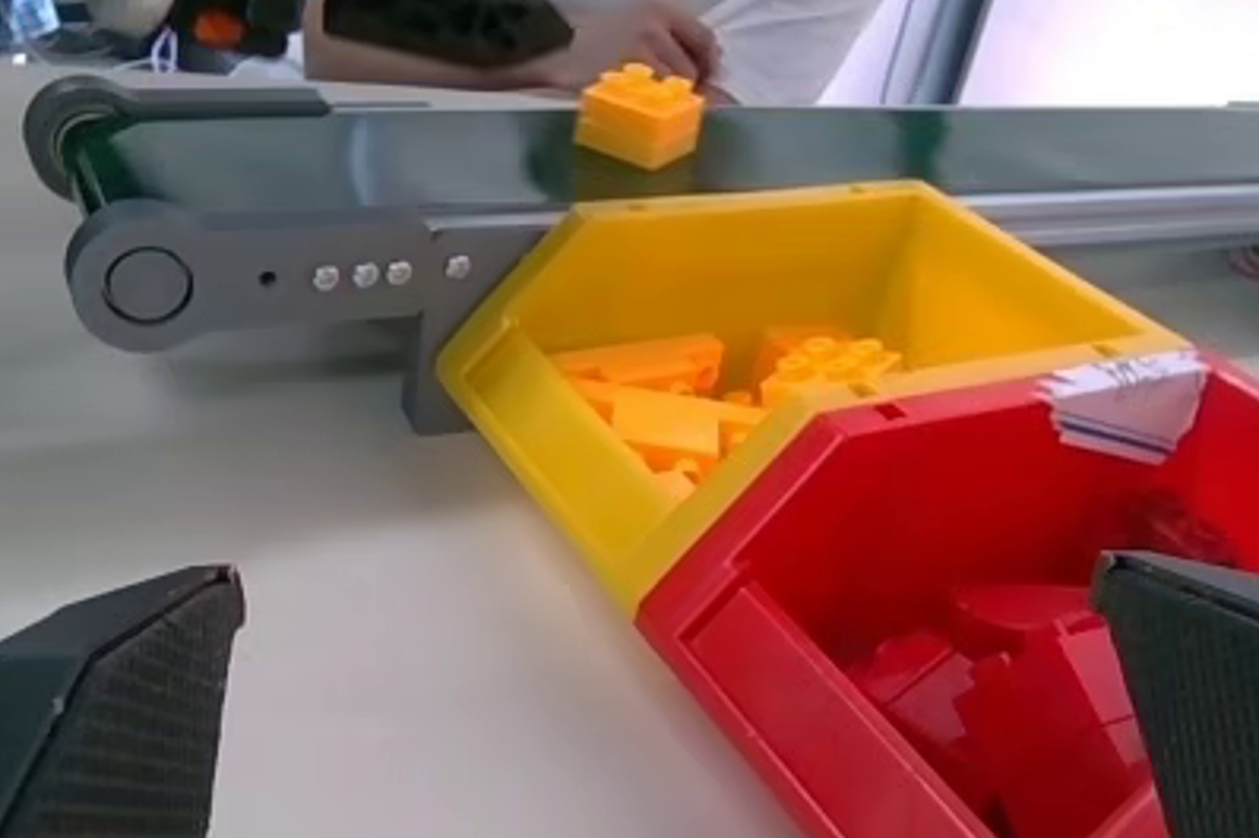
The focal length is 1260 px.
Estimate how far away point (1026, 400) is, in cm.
30.0
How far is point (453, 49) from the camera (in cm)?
40.9
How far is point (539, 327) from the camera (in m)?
0.37
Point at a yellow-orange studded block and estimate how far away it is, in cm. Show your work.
Pixel: (643, 121)
Edges: (583, 96), (697, 134)
Size in the image = sqrt((697 - 583)^2 + (134 - 96)^2) = 120 px
True size ≈ 4.2 cm
Depth = focal length * true size / size in the image = 1260 * 4.2 / 120 = 44.1 cm
